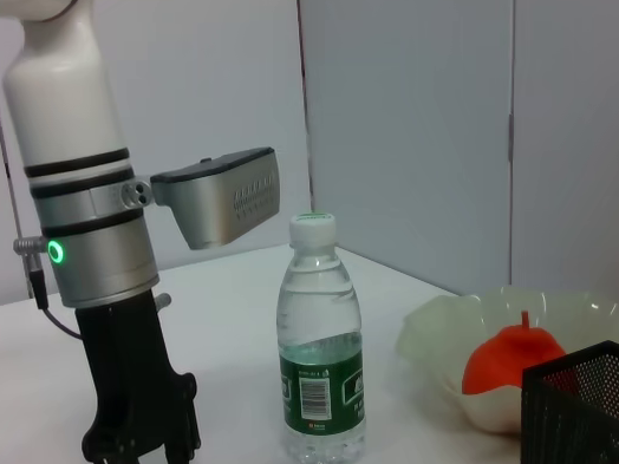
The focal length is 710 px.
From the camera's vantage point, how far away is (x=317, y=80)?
3.270ft

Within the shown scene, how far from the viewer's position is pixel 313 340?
48.2 cm

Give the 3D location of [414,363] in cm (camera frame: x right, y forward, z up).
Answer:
(8.3, 56.7, -10.4)

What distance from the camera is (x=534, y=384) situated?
38.6 centimetres

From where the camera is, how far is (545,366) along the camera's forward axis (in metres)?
0.40

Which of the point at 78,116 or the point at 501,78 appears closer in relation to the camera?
the point at 78,116

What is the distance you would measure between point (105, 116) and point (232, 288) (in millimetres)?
512

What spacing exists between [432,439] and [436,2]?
0.46 meters

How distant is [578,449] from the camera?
36.6 cm

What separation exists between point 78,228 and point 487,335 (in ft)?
1.30

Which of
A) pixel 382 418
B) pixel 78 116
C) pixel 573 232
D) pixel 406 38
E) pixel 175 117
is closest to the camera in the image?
pixel 78 116

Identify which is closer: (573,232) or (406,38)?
(573,232)

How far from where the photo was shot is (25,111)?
384mm

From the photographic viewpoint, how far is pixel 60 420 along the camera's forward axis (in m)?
0.60

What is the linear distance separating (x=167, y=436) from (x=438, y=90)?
0.50 meters

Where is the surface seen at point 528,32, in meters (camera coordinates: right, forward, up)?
(0.201, 0.654, 0.183)

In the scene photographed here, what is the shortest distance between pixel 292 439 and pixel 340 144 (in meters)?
0.54

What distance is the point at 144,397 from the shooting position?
41.4 cm

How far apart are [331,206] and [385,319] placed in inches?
11.87

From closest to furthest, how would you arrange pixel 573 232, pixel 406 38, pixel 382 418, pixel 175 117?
pixel 382 418 → pixel 573 232 → pixel 406 38 → pixel 175 117

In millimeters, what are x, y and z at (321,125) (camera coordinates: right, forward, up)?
(18, 1010, 150)

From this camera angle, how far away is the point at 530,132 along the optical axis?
26.54 inches
